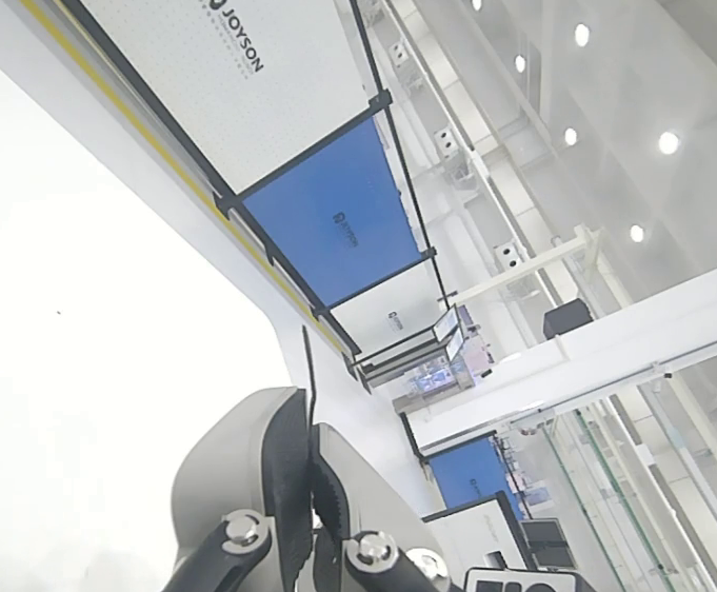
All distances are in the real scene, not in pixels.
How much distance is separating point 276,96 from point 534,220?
348.8 cm

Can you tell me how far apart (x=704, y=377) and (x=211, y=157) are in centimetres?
415.2

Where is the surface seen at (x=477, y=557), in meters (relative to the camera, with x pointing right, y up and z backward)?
(0.235, -0.496, -0.854)

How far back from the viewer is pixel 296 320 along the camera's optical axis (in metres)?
3.385

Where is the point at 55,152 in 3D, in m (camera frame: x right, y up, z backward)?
(-0.253, 0.118, -0.413)

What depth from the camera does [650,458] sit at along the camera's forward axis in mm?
4483

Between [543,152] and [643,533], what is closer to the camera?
[643,533]

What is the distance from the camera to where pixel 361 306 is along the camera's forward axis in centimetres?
400.7

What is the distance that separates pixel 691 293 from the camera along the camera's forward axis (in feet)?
10.309

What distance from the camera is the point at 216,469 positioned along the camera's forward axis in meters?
0.101

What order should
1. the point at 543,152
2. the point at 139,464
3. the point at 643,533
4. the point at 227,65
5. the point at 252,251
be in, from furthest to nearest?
the point at 543,152, the point at 643,533, the point at 252,251, the point at 227,65, the point at 139,464

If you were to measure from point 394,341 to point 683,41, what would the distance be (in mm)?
2707

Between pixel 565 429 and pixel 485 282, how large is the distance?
65.99 inches

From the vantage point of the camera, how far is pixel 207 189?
2.710 metres

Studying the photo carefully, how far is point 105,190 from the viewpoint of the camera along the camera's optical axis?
0.466 metres

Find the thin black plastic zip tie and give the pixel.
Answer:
(309, 359)

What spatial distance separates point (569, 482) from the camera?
4.592 m

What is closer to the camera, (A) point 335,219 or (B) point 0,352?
(B) point 0,352
